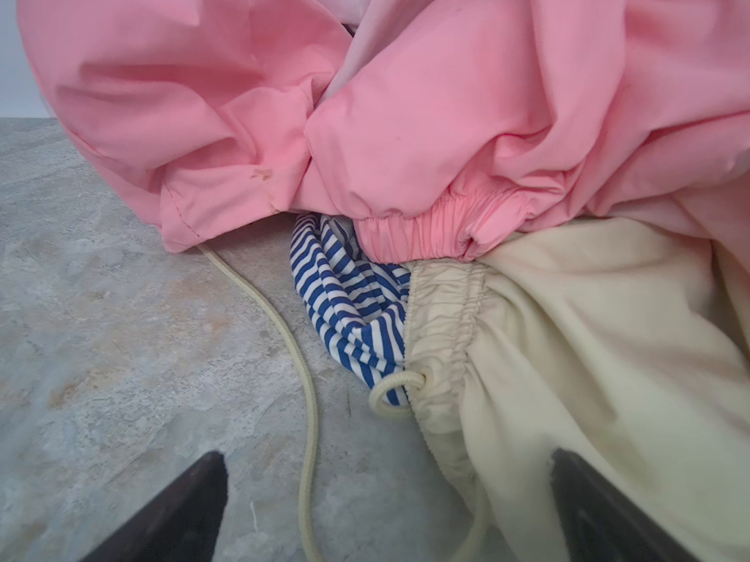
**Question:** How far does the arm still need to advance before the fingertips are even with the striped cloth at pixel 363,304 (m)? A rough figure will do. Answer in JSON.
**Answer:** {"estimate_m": 0.10}

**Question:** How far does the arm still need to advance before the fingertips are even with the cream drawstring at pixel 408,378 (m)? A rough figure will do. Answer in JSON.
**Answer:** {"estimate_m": 0.05}

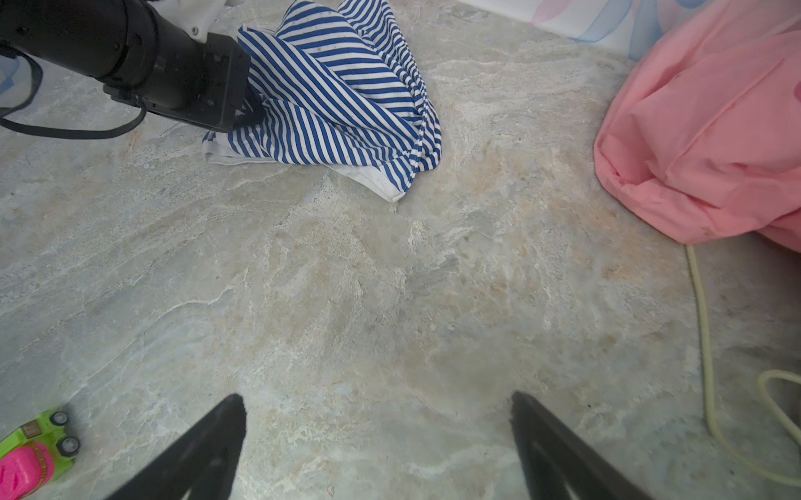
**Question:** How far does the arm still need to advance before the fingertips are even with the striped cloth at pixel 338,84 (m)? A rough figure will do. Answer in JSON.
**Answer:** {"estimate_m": 0.27}

